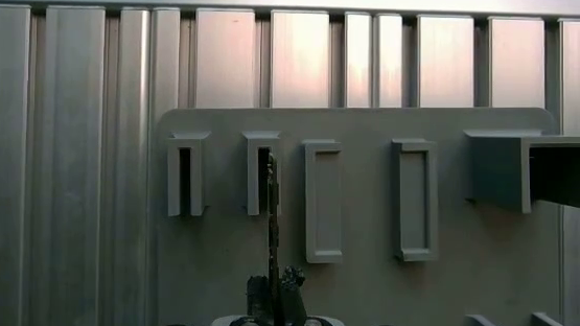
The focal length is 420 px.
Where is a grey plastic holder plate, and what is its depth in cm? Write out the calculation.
Location: (494, 270)
Edges: (149, 229), (559, 229)
Size in the image = 559 - 149 = 410 px
True size: about 21.4 cm
Distance = focal length * true size / size in the image = 420 * 21.4 / 410 = 21.9 cm
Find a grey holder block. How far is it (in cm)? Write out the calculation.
Location: (416, 165)
Edges: (414, 139), (416, 260)
Size in the image = sqrt((416 - 414)^2 + (260 - 139)^2) = 121 px
True size: about 5.9 cm
Distance = focal length * true size / size in the image = 420 * 5.9 / 121 = 20.5 cm
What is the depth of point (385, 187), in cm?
21.1
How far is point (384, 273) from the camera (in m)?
0.210
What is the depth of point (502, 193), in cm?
18.8
